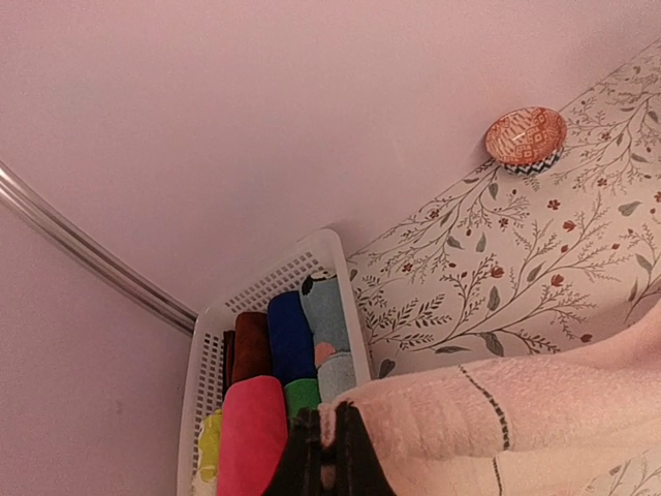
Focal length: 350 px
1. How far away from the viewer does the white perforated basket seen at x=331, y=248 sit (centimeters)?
Approx. 43.8 cm
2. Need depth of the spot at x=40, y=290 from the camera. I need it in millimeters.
Approx. 352 mm
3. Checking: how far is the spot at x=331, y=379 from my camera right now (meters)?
Approx. 0.346 m
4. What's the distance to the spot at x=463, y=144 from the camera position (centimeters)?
Approx. 46.6 cm
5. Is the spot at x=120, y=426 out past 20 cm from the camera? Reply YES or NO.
YES
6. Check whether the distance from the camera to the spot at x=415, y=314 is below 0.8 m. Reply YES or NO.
YES
